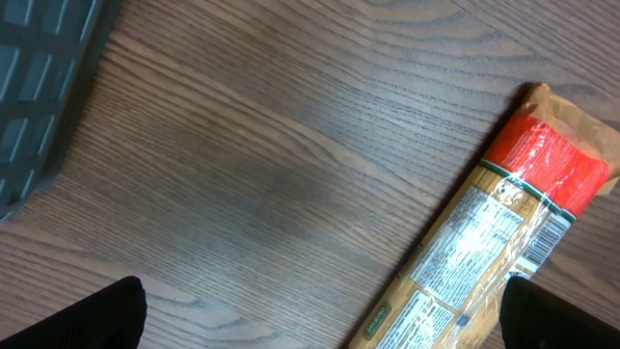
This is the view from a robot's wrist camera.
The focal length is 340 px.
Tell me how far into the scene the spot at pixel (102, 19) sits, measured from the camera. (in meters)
0.214 m.
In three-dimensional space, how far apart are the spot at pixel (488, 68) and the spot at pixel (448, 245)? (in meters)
0.133 m.
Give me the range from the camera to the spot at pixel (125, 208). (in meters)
0.259 m.
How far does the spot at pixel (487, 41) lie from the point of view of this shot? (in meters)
0.239 m.
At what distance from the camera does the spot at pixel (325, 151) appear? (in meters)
0.252 m.
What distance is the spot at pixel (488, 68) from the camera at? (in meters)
0.242 m.
